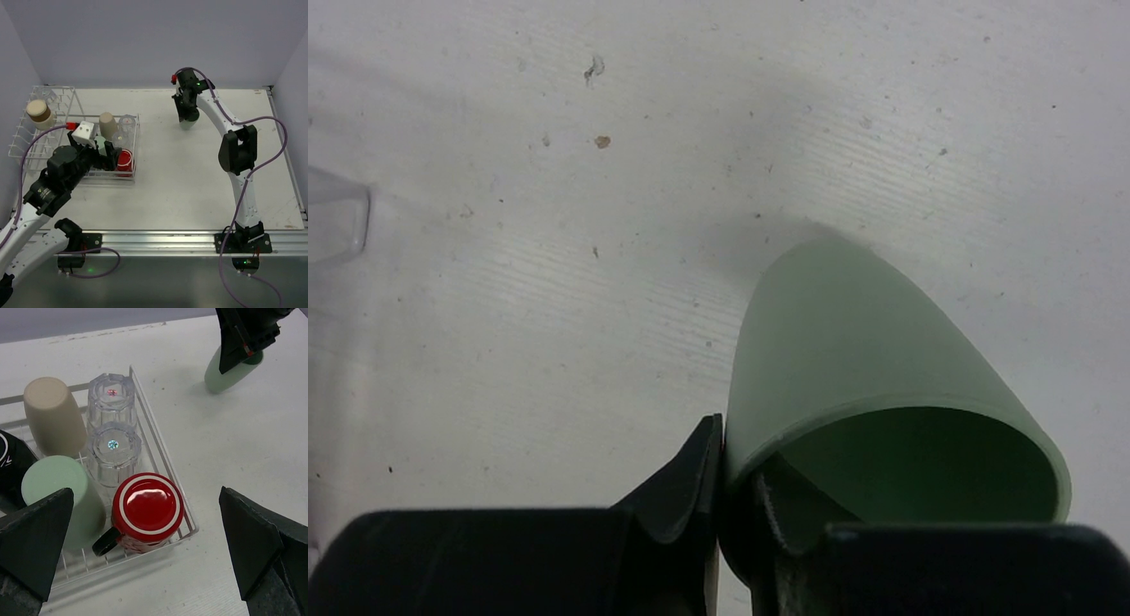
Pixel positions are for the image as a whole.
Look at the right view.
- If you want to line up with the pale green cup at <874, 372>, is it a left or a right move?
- right
